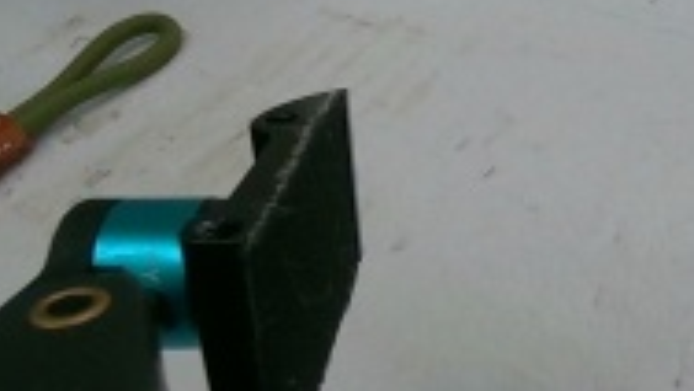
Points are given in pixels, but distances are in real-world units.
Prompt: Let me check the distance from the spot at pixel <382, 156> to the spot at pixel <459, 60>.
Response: It comes to 4.5 centimetres.

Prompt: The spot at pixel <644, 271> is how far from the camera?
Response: Around 17.9 centimetres.

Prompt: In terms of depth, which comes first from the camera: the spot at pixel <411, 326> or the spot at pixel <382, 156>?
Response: The spot at pixel <411, 326>.

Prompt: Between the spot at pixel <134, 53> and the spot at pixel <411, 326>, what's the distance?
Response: Looks like 17.7 centimetres.

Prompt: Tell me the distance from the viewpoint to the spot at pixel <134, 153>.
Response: 27.4 centimetres, roughly.

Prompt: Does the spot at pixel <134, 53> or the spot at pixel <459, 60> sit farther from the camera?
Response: I'd go with the spot at pixel <134, 53>.

